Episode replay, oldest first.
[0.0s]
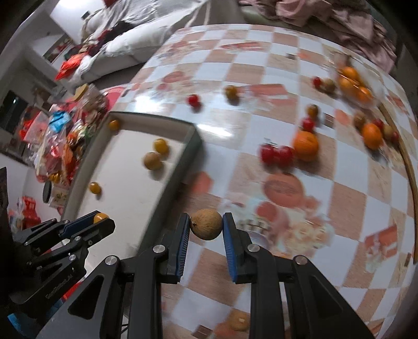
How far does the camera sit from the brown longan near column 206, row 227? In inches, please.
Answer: 4.3
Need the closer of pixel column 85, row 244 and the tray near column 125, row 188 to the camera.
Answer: pixel column 85, row 244
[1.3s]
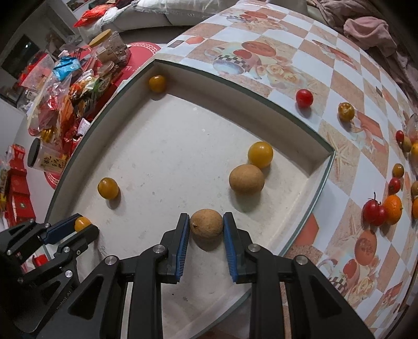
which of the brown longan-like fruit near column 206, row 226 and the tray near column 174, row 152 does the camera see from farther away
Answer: tray
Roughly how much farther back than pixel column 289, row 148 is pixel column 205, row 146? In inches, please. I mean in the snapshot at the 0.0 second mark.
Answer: 2.0
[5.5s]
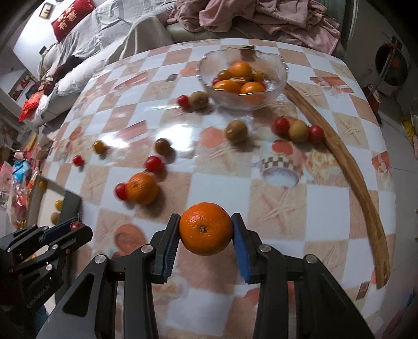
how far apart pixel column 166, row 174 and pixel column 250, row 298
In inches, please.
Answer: 6.7
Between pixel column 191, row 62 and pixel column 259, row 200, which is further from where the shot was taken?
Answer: pixel column 191, row 62
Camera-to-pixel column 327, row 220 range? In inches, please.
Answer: 5.4
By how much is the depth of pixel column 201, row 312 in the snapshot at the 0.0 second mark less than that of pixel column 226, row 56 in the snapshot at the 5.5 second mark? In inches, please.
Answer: 2.0
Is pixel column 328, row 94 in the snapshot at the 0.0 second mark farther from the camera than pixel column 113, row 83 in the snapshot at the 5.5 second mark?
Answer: No.
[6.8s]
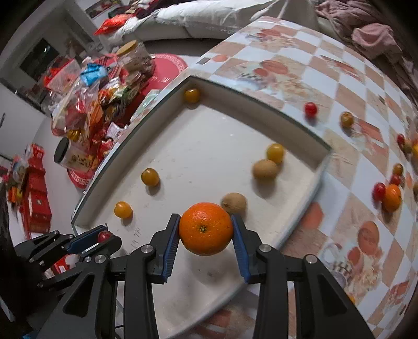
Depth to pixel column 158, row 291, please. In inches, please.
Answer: 6.0
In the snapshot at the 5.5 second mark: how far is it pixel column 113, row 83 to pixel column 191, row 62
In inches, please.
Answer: 8.3
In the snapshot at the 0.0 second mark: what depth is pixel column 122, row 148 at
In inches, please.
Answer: 10.3
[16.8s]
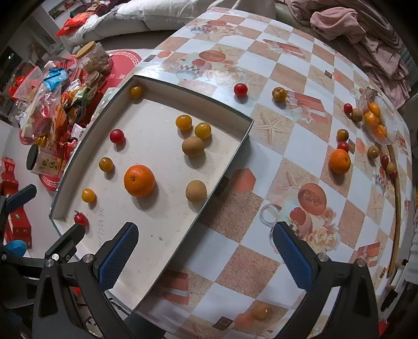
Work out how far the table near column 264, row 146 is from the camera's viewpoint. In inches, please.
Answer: 8.0
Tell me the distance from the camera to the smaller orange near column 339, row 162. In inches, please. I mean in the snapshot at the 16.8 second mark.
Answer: 6.5
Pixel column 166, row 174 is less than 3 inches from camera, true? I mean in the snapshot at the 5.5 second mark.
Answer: No.
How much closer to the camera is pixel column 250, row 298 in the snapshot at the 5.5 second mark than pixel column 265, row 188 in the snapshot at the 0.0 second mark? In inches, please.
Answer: 2.1
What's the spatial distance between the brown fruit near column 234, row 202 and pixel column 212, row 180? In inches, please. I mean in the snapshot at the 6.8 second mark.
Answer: 1.7
